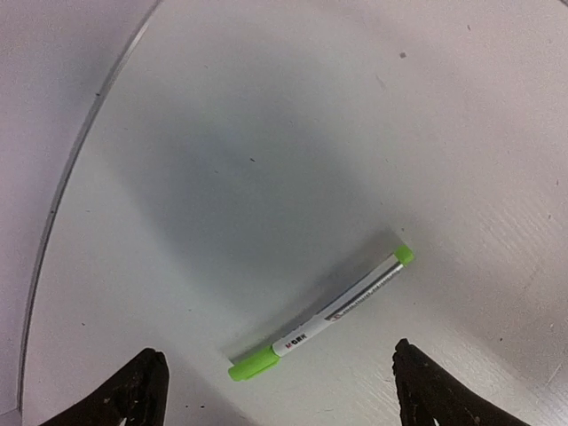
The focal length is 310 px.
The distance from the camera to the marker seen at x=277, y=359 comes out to 18.7 cm.
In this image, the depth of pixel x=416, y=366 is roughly 8.1 cm.
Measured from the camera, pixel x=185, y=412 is 22.2 cm away.
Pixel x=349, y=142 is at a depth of 16.9 cm.
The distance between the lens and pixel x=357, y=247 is 16.9 cm.
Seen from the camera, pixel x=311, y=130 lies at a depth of 17.6 cm.
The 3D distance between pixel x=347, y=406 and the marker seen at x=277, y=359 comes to 5.8 cm.
